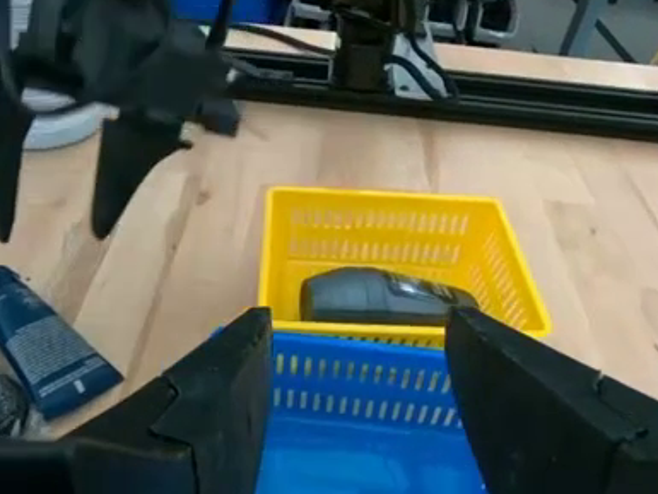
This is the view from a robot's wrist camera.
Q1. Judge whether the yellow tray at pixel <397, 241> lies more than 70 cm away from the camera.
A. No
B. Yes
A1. A

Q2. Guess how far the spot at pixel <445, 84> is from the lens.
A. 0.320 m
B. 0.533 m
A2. B

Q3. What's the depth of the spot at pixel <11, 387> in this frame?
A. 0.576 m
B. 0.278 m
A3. B

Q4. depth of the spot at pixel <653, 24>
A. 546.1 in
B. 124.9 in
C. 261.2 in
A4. B

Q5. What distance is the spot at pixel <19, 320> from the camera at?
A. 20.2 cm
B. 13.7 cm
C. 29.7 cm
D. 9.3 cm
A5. C

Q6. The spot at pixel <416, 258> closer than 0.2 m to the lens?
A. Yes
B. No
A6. B

